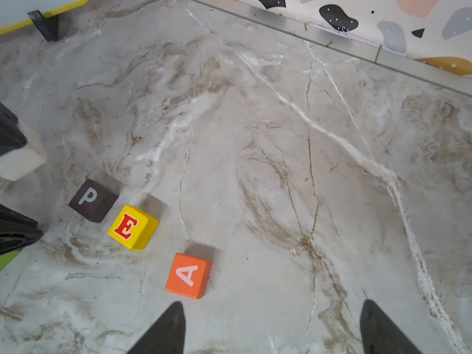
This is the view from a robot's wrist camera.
Measuring x from the photo's centre, increasing to the left, is the block at (135, 224)'s horizontal error positive or negative? positive
From the camera's view, which side of the block at (135, 224), left or right, is farther from the gripper? left
Suppose a robot drags the cube at (93, 199) a little to the left. Relative to the image, is that away from the centre or toward the centre? away from the centre
